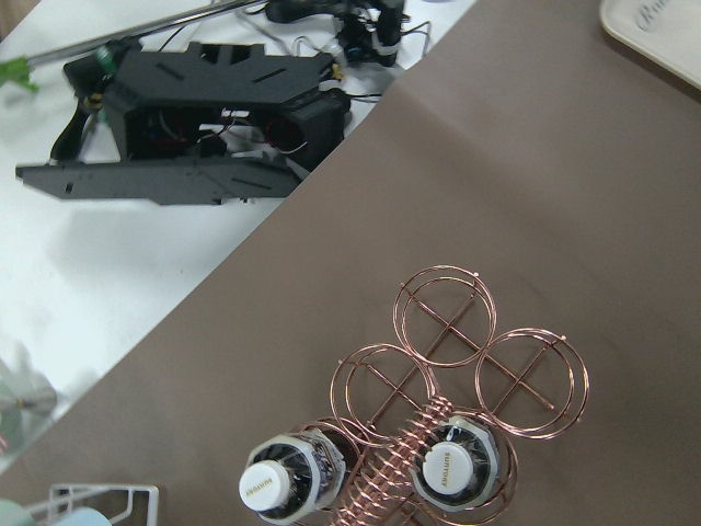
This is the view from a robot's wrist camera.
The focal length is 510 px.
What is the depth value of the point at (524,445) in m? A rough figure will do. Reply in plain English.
Estimated at 0.51 metres.
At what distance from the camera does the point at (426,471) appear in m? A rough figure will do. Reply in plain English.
Roughly 0.38 metres.
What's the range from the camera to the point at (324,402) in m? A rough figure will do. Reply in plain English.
Close to 0.57 metres.
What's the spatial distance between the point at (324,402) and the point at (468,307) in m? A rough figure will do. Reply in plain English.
Approximately 0.19 metres.
